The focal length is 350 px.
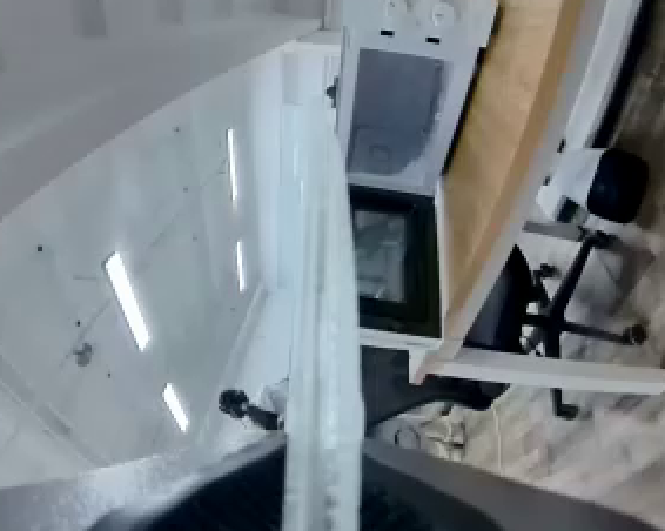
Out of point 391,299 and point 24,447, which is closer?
point 391,299

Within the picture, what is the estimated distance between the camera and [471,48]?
56.8cm

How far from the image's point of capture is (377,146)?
2.629 feet

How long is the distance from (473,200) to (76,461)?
4.759 meters

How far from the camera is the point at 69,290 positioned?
315.4cm

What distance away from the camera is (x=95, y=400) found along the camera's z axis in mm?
3592

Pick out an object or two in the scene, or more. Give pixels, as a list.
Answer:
- plate [320, 363]

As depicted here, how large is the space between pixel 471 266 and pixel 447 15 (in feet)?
1.431

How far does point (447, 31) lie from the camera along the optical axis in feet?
1.808

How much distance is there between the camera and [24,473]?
243.4 cm

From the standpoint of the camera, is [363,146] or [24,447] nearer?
[363,146]

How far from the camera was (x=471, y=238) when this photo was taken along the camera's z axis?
0.595 meters

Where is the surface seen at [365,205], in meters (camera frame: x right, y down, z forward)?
(0.076, -0.137, 0.804)

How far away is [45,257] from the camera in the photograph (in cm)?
282.9

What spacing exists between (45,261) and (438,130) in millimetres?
3691

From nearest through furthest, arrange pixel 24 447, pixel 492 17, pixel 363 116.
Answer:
1. pixel 492 17
2. pixel 363 116
3. pixel 24 447

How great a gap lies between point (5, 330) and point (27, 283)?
1.574 feet

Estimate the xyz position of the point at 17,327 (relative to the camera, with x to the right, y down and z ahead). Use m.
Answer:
(-2.859, 0.598, 2.520)
